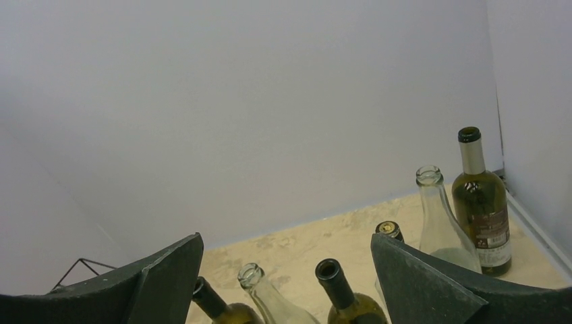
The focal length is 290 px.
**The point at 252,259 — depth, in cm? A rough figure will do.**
83 cm from the camera.

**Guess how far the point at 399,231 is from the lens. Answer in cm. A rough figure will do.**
Close to 34 cm.

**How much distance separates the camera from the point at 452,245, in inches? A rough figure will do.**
That's 16 in.

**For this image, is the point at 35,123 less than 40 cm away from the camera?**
No.

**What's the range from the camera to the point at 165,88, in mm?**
Close to 709 mm.

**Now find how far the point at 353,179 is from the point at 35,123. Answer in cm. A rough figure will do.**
My estimate is 88 cm.

